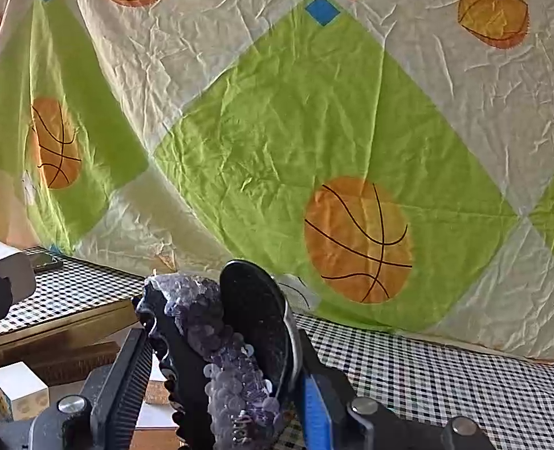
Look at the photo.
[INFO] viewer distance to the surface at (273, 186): 46.3 cm
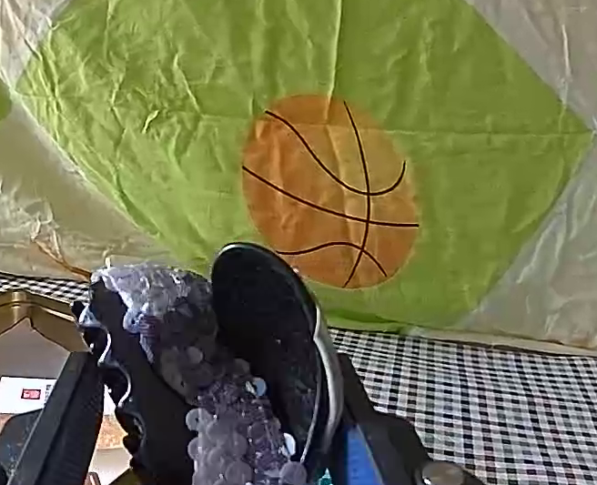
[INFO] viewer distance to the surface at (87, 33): 45.4 cm
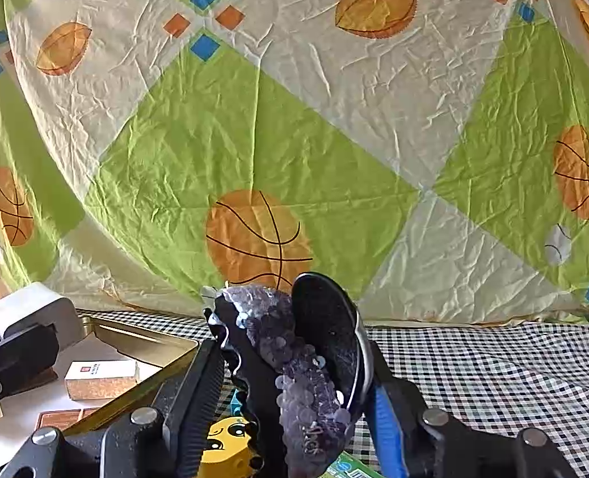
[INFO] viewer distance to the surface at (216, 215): 49.8 cm
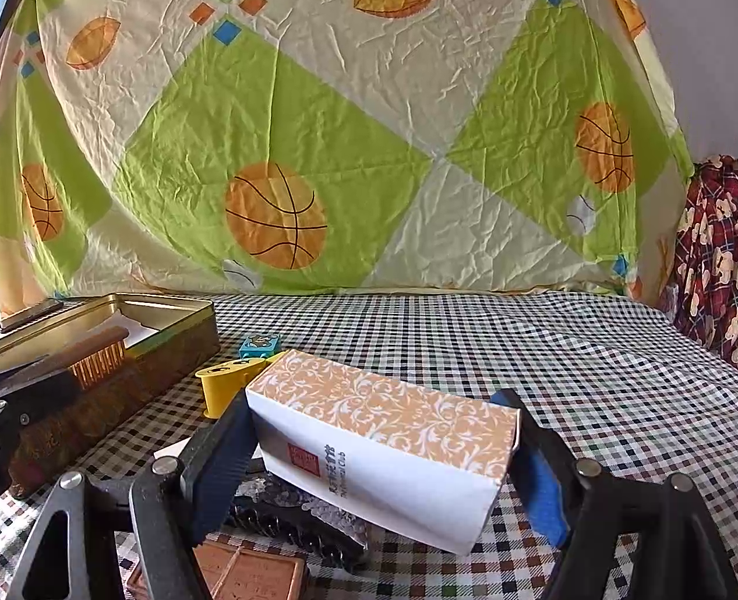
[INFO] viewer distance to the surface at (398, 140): 47.8 cm
